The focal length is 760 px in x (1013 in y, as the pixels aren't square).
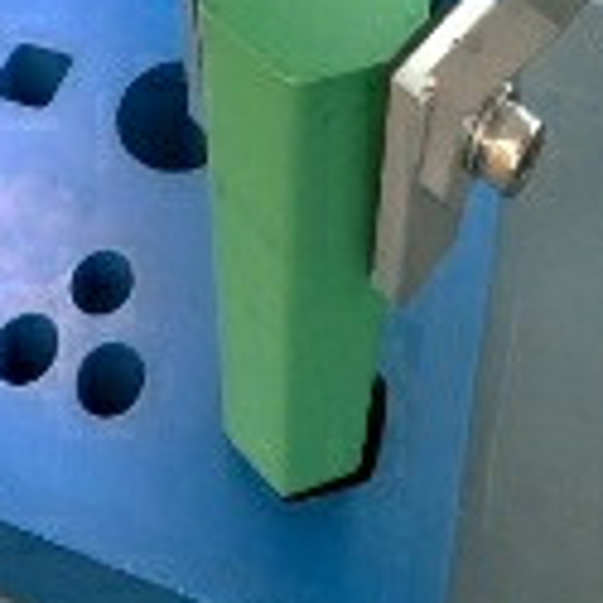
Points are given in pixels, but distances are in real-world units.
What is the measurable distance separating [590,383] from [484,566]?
0.07m

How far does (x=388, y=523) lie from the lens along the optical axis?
0.628 feet

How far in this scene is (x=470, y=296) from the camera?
0.745 feet

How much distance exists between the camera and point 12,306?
0.22 m

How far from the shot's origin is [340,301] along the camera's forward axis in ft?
0.47

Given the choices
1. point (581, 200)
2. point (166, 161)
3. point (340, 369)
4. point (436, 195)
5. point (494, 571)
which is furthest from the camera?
point (581, 200)

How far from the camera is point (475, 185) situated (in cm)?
24.9

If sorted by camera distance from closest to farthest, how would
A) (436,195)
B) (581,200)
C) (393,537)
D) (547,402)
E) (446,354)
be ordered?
(436,195) < (393,537) < (446,354) < (547,402) < (581,200)

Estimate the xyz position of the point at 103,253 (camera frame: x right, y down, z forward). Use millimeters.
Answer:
(-61, -11, 231)

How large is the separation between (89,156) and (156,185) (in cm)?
2.5

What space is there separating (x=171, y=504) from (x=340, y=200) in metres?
0.09

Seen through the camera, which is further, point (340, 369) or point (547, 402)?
point (547, 402)

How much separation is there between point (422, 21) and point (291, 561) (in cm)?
10.7

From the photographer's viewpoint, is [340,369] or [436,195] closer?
[436,195]

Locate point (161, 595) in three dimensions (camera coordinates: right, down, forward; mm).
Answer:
(-35, 55, 185)

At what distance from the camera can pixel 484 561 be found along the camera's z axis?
9.43 inches

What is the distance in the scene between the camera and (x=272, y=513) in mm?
191

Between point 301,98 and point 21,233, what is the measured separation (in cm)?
14.8

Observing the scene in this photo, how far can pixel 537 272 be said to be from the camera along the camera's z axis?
0.30 meters

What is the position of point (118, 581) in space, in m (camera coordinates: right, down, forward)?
(-0.046, 0.053, 0.188)

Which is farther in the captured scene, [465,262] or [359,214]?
[465,262]

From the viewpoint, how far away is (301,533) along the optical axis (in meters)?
0.19

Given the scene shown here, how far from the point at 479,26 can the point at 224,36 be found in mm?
39
